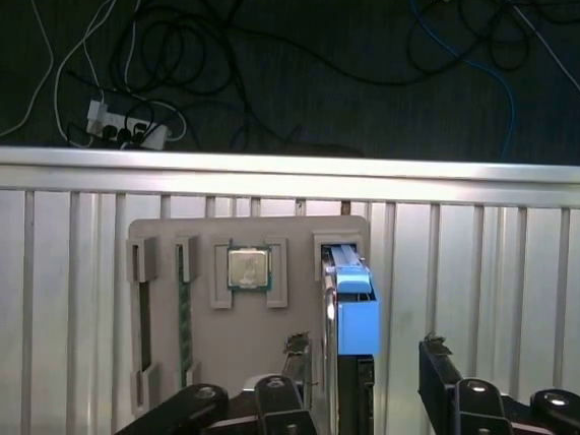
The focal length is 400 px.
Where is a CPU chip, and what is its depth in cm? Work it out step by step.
Position in the image: (249, 267)
Endpoints: (248, 247), (248, 289)
Span in the image = 289 − 247 = 42 px
True span ≈ 3.5 cm
Distance from the camera = focal length × true span ÷ span in the image = 400 × 3.5 ÷ 42 = 33.3 cm
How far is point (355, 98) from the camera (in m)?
1.178
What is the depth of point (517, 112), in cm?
119.6
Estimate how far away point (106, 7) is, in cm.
116.5
